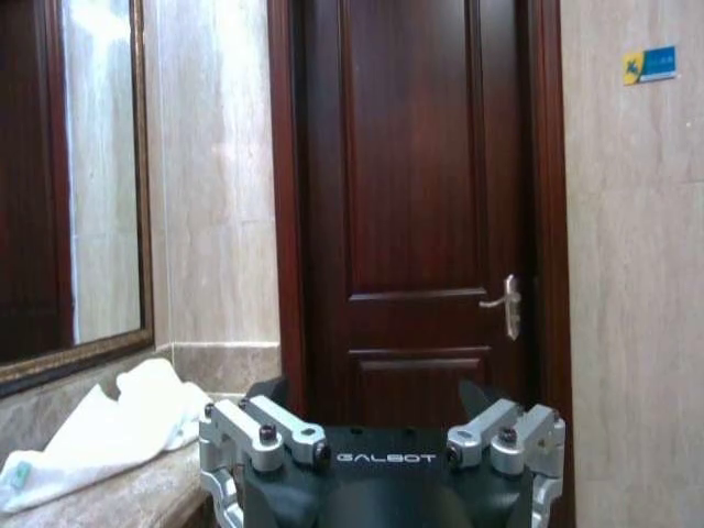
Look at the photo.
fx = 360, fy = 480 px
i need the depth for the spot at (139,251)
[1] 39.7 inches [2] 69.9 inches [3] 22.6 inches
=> 1
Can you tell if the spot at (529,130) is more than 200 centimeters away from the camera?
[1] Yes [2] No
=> 2
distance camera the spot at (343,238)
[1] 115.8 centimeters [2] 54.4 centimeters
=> 1
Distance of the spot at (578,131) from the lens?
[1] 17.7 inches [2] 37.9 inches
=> 2
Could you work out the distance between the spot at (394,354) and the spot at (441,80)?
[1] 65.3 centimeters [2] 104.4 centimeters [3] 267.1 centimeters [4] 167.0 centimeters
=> 1
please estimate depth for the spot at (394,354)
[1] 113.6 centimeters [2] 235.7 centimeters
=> 1
